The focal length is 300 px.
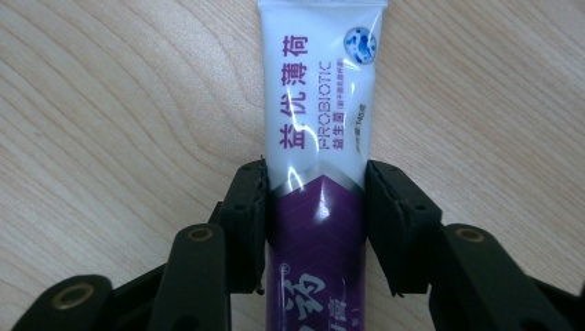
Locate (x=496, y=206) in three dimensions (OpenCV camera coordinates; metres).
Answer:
(0.076, 0.015, 0.111)

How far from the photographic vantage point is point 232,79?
11.4 centimetres

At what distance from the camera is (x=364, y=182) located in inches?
3.41

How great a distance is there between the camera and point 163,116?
0.375ft

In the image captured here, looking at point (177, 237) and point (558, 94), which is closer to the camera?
point (177, 237)

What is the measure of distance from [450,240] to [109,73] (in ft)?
0.42

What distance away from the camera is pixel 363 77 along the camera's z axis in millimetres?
100

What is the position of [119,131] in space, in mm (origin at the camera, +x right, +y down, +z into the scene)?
(-66, -13, 114)

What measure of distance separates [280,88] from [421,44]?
0.06 meters

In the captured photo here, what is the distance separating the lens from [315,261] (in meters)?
0.08

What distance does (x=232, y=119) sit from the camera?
0.11 metres

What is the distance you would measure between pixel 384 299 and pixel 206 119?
95 millimetres

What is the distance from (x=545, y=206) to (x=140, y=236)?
153 millimetres

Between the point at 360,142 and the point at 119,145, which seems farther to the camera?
the point at 119,145

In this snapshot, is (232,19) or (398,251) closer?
(398,251)

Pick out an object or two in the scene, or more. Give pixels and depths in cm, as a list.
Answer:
- toothpaste tube [318,104]: 9.6 cm

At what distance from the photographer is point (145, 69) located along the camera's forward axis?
0.12 metres

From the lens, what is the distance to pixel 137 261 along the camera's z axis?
11.3 centimetres
